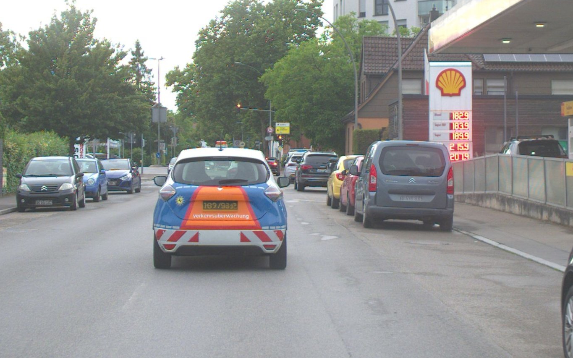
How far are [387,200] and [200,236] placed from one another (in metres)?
11.3

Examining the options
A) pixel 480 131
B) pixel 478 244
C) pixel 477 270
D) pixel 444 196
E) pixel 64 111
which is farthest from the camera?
pixel 64 111

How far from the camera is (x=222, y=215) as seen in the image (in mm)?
17367

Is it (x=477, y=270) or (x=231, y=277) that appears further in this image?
(x=477, y=270)

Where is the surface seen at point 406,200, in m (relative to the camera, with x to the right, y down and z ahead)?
(2.35, 0.43, 28.21)

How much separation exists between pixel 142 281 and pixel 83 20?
57181 millimetres

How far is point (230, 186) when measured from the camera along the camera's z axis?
17561 mm

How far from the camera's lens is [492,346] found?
455 inches

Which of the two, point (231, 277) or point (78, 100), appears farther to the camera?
point (78, 100)

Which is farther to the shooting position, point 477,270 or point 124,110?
point 124,110

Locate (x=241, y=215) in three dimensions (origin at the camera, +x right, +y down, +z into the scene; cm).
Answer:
(-55, 43, 1737)

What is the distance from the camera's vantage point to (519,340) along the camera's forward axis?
11.9m

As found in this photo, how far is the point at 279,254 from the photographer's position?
17.4 metres

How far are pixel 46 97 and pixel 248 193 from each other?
2148 inches

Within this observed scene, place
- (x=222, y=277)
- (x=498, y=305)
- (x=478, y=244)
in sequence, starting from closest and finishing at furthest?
(x=498, y=305) < (x=222, y=277) < (x=478, y=244)

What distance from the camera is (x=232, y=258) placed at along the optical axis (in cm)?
1749

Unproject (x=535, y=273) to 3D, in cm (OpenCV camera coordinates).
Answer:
(331, 124, 1928)

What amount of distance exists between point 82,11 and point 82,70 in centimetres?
378

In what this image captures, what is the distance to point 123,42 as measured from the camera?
7143 centimetres

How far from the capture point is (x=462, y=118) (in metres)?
57.5

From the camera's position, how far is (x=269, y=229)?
17.4m

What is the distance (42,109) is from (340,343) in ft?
198

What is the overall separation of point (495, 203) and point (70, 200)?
452 inches
